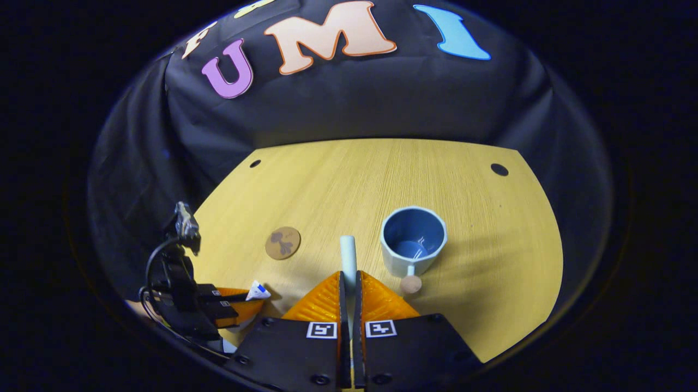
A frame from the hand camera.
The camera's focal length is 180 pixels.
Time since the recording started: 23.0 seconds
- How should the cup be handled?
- Grip it gently and keep it upright so it doesn't tip or break.
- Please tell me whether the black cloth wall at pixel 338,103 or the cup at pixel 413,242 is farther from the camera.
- The black cloth wall
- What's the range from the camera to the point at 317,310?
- About 8.3 centimeters
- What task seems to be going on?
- A robot seems to be handling a pale stick-like object near a cup on a table.
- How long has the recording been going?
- The recording has been going for 23.0 seconds.
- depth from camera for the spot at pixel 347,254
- About 14.0 centimeters
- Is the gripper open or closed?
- Mostly closed
